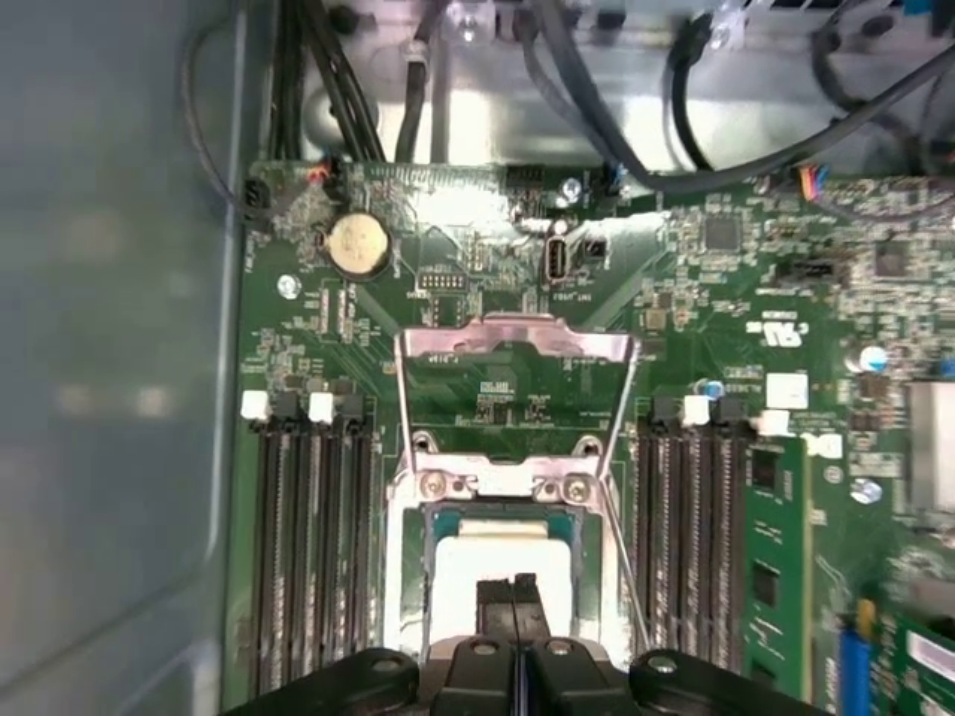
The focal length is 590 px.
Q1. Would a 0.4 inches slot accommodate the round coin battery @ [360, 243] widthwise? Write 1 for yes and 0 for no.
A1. 0

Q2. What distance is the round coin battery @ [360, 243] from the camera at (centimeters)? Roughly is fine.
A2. 19 centimeters

